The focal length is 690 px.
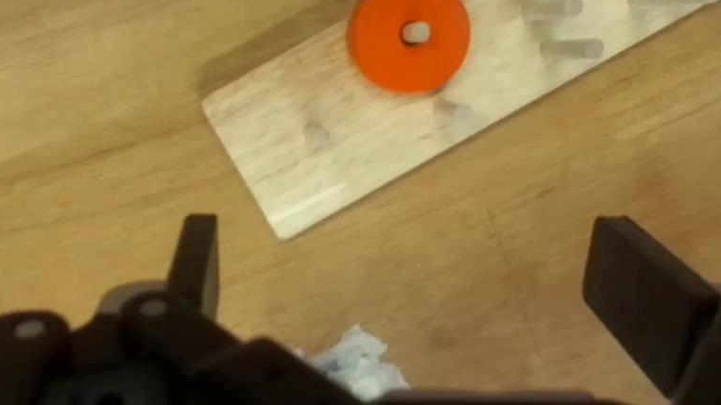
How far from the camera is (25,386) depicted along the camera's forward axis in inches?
3.58

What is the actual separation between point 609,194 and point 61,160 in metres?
0.190

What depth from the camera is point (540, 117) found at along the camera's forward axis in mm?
249

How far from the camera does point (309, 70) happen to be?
217mm

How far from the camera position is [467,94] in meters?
0.230

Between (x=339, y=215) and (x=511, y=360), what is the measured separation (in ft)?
0.279

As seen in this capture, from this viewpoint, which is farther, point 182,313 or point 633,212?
point 633,212

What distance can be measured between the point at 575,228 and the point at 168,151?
14.6cm

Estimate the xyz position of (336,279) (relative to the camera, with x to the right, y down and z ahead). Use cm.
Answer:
(-0.9, 2.7, 24.5)

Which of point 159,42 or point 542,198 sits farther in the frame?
point 542,198

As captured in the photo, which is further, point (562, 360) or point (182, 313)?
point (562, 360)

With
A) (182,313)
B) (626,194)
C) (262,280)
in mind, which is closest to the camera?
(182,313)

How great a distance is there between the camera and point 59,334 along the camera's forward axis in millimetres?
102

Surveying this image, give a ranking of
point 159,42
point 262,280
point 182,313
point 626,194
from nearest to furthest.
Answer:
point 182,313
point 159,42
point 262,280
point 626,194

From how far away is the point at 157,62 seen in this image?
216mm

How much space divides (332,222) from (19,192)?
10.5cm

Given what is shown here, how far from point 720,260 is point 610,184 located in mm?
53

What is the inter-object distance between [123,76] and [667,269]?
0.531ft

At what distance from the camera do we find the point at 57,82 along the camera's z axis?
0.210 m

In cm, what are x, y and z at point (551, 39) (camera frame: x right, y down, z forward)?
(6.1, -5.4, 23.3)

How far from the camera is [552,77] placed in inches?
9.30

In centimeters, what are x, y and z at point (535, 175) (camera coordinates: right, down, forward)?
(6.0, -1.0, 25.3)

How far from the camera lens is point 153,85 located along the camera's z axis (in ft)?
0.713
